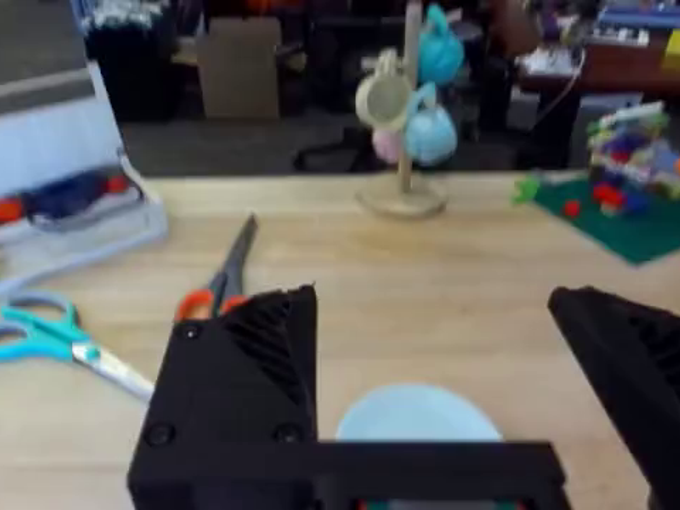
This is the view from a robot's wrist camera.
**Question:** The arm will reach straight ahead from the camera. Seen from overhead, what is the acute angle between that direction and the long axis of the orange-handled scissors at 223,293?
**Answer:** roughly 18°

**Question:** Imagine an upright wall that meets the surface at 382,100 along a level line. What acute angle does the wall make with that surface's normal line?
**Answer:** roughly 69°

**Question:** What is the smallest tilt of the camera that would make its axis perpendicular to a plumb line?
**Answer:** roughly 36°

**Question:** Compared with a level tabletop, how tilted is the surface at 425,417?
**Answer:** roughly 6°

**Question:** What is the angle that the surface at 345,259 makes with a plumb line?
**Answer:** roughly 90°

